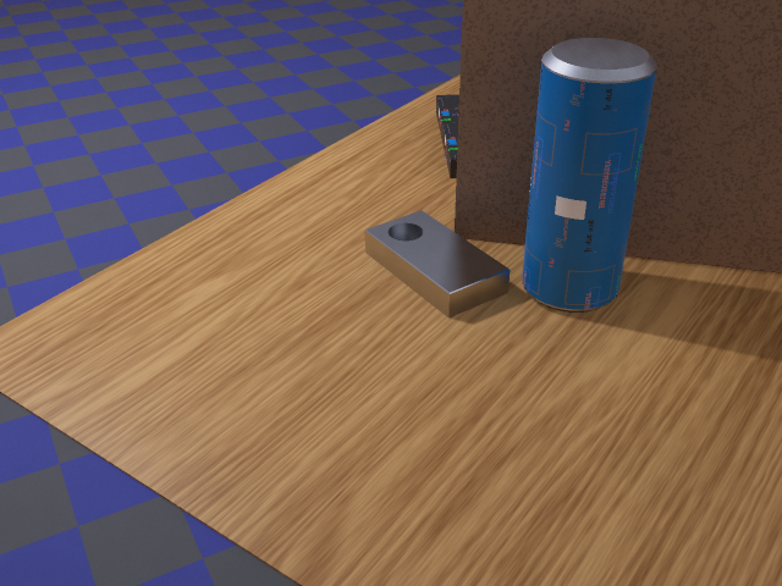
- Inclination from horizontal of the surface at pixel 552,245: 90°
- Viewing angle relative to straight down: 56°
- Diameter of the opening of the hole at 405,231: 2.1 centimeters
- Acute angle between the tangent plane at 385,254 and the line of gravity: 1°
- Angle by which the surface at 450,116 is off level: 0°
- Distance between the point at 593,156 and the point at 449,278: 10.2 centimeters
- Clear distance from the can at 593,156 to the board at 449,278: 0.8 centimeters
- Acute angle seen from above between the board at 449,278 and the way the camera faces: 34°
